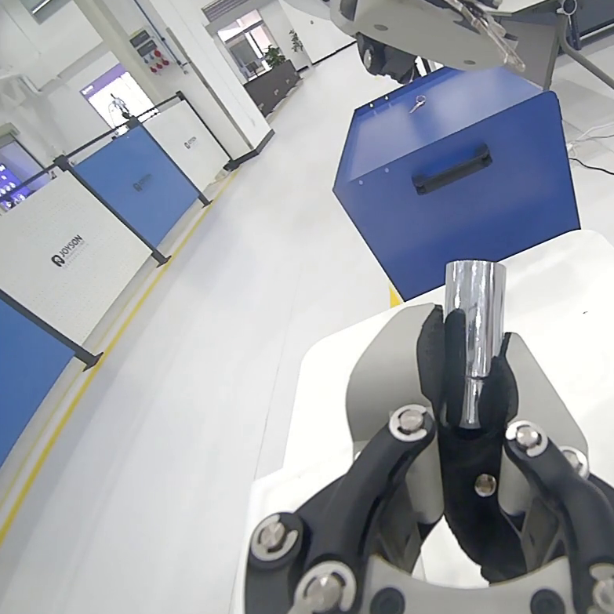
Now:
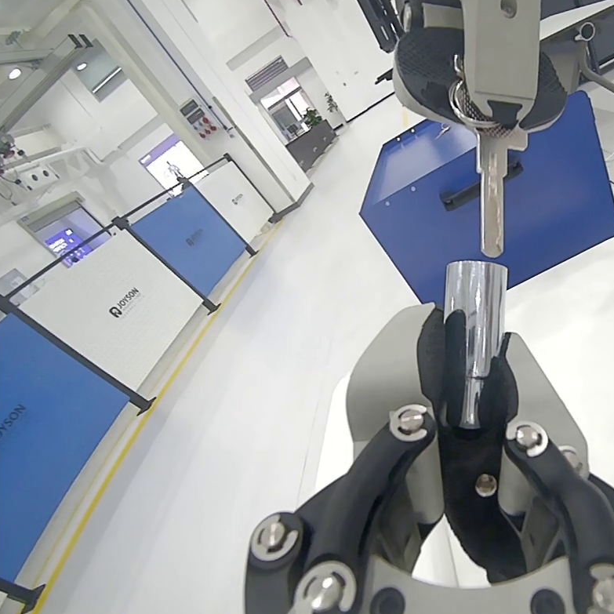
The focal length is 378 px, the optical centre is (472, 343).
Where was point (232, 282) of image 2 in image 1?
[184, 233]
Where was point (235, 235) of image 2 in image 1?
[187, 182]
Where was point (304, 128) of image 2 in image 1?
[265, 67]
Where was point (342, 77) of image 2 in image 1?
[309, 14]
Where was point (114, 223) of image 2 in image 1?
[56, 164]
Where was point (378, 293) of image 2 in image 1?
[343, 255]
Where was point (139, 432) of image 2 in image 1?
[86, 388]
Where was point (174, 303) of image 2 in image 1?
[121, 253]
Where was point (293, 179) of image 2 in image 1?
[252, 124]
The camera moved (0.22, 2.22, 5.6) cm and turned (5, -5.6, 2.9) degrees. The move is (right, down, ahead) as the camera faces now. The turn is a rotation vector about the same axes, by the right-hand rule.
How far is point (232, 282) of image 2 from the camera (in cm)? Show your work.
Match in image 1: (184, 233)
Lens distortion: too large to triangulate
Depth ≈ 437.4 cm
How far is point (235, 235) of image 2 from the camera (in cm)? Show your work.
Match in image 1: (187, 182)
Lens distortion: too large to triangulate
Depth ≈ 484.4 cm
